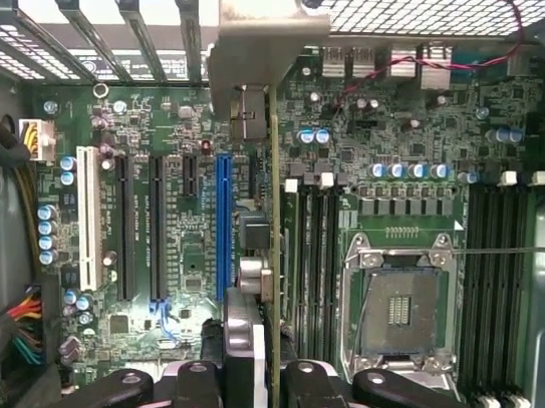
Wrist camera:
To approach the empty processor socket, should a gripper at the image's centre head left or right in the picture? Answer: right
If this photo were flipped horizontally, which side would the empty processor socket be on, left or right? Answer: left
